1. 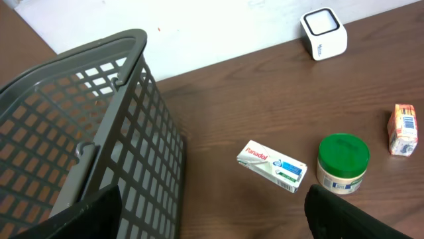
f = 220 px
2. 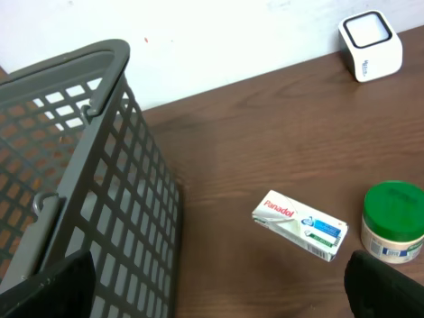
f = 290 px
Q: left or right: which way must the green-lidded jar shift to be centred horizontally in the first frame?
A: left
